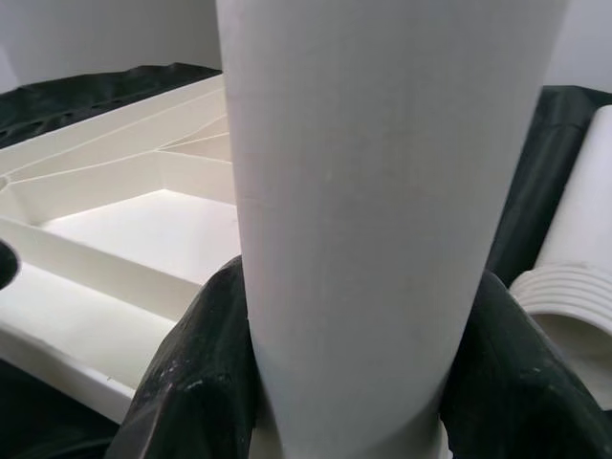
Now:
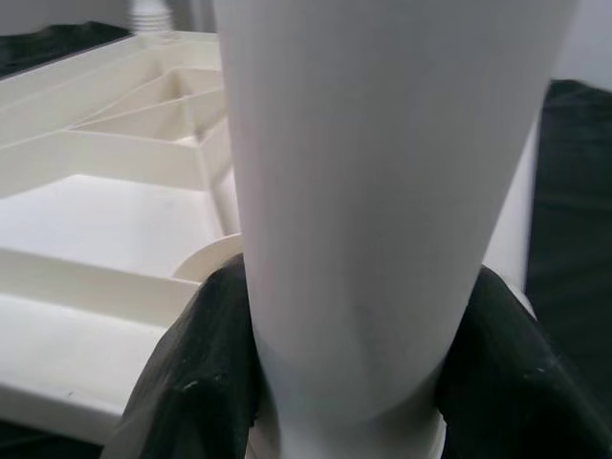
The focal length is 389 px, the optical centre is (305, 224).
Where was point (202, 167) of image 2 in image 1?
hidden
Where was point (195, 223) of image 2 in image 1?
hidden
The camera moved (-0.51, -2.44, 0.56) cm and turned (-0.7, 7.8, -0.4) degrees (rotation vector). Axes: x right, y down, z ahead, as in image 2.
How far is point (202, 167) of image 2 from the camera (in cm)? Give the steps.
Same point in image 1: hidden, so can't triangulate
Estimated depth: about 23.5 cm
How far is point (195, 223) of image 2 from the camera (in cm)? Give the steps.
Same point in image 1: hidden, so can't triangulate
Estimated depth: about 21.4 cm
